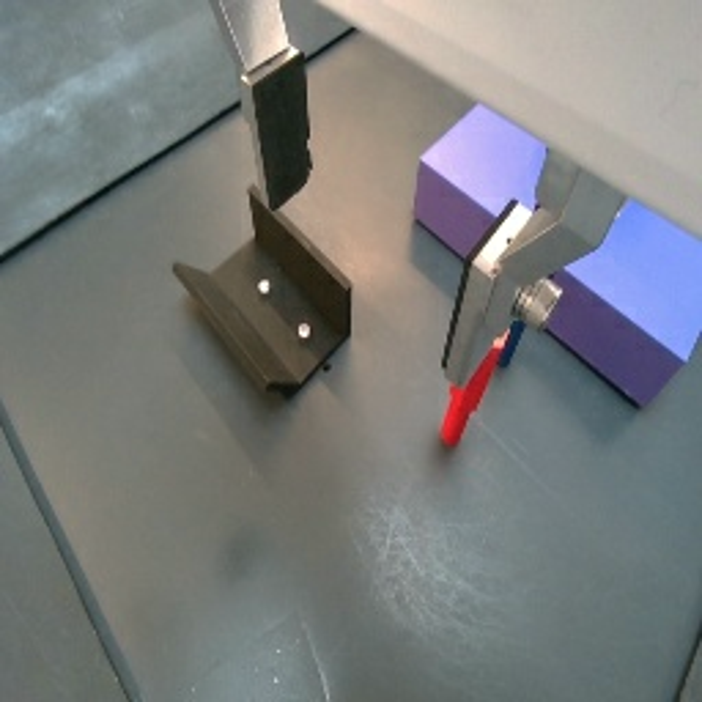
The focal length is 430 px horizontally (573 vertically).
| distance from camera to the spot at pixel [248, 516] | 29.4 centimetres |
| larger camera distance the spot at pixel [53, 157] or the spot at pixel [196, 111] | The spot at pixel [196, 111] |
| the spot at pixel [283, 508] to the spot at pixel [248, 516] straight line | 2.5 centimetres |
